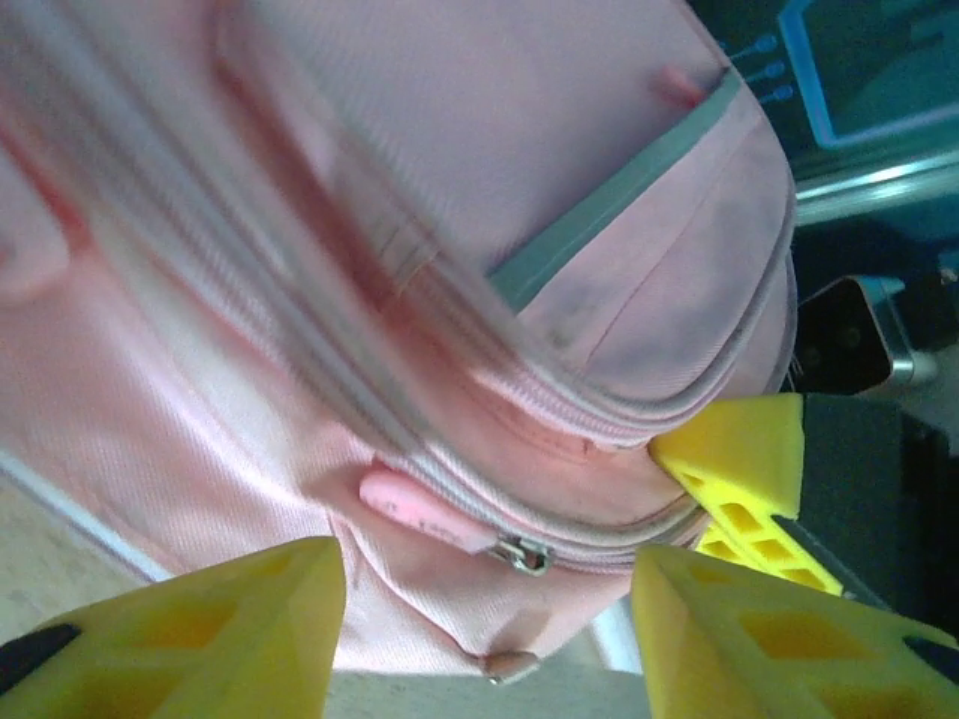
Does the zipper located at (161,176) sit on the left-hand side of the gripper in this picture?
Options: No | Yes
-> Yes
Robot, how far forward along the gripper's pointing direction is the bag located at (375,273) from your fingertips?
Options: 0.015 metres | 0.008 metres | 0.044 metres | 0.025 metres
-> 0.044 metres
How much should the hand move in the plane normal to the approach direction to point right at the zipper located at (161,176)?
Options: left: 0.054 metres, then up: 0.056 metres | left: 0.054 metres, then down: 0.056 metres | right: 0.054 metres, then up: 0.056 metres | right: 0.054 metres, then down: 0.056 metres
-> left: 0.054 metres, then up: 0.056 metres
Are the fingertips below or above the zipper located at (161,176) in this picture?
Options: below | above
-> below
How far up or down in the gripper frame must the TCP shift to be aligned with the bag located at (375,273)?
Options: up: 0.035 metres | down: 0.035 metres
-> up: 0.035 metres
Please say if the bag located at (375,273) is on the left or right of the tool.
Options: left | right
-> left
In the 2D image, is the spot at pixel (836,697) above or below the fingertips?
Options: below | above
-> below
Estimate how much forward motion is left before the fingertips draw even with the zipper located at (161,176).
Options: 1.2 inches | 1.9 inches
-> 1.2 inches
